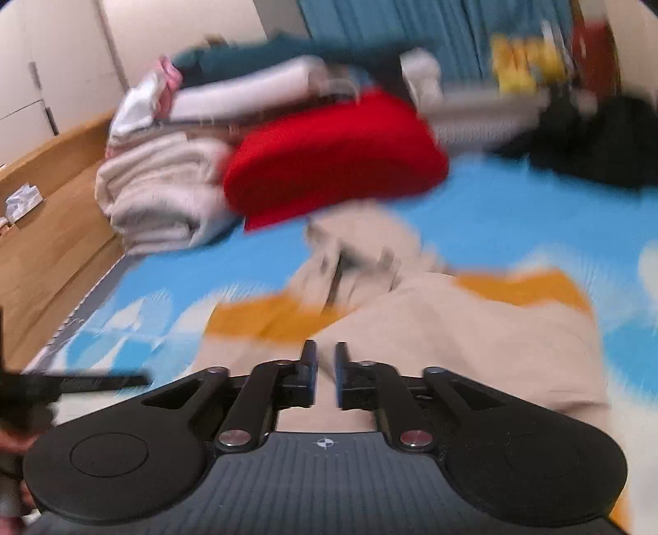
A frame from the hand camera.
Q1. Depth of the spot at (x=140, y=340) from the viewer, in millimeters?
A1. 592 mm

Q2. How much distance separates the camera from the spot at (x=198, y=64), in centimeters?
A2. 74.1 cm

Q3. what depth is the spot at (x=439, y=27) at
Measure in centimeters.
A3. 117.5 cm

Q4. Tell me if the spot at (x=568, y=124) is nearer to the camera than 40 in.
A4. Yes

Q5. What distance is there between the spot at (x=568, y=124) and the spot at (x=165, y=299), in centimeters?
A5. 117.0 cm

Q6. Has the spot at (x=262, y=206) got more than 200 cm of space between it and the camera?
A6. No

